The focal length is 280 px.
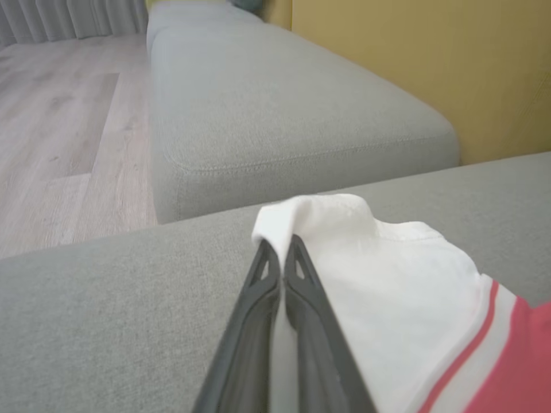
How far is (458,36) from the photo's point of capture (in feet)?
1.77

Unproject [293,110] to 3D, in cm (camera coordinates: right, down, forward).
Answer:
(3.0, -16.3, 48.4)

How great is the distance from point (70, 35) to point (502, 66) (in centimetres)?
356.4

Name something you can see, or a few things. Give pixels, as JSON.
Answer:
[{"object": "white sleeve", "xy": [372, 269]}]

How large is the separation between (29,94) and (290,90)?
1.77 m

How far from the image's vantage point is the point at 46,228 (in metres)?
0.77

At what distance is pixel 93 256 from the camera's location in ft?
0.77

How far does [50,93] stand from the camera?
1558 mm

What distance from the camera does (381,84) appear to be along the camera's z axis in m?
0.64

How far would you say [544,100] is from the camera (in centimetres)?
45.0

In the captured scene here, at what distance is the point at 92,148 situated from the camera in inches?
43.57

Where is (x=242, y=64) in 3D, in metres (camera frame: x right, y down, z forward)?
(-0.077, -0.336, 0.675)

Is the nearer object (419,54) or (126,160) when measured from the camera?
(419,54)

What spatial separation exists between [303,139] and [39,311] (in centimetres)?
37.2

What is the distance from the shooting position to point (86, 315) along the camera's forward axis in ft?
0.61

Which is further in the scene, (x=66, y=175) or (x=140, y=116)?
(x=140, y=116)

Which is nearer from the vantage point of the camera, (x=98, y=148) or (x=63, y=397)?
(x=63, y=397)

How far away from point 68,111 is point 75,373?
1611 millimetres
